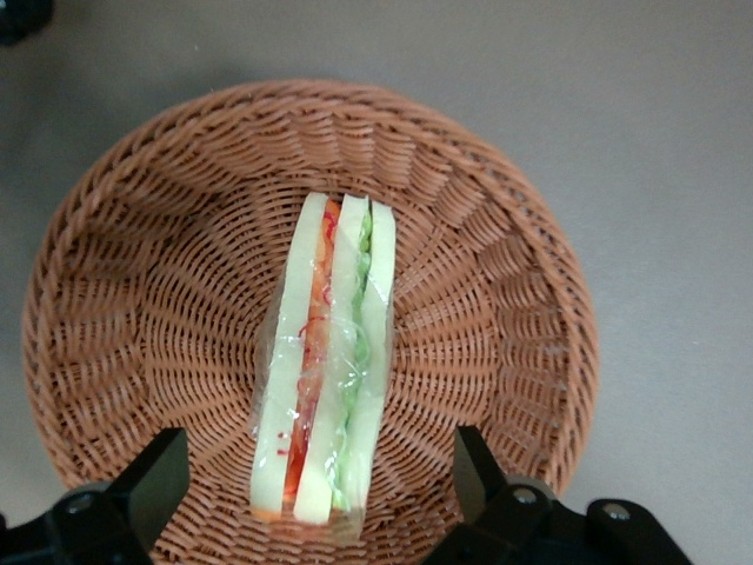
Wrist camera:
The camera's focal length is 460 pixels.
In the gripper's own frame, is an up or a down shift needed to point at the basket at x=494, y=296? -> up
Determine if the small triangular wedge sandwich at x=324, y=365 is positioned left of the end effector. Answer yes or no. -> yes
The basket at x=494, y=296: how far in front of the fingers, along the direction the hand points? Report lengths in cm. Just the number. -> 10.7
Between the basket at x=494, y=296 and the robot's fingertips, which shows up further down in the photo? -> the robot's fingertips
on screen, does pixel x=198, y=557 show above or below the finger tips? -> below
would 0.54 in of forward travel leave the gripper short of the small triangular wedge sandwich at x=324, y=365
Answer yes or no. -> yes
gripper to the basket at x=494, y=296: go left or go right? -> right
